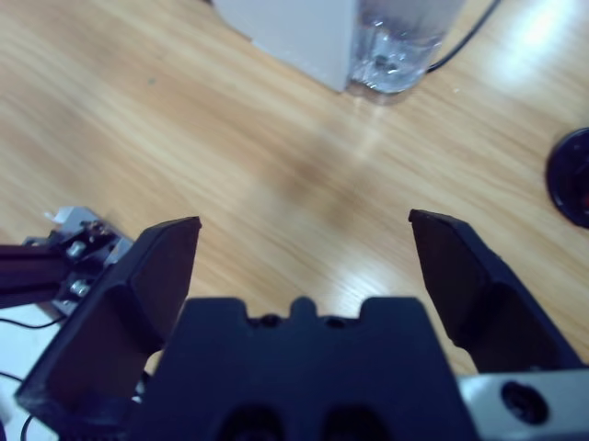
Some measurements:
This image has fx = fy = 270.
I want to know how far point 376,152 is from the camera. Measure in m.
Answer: I'd estimate 0.301 metres.
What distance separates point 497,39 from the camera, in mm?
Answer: 297 millimetres, roughly.
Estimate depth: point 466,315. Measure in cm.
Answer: That's 8.0 centimetres.
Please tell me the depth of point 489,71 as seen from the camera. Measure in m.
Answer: The camera is 0.296 metres from point 489,71.
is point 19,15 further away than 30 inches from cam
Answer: No
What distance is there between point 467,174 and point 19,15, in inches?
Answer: Just about 25.0 inches.
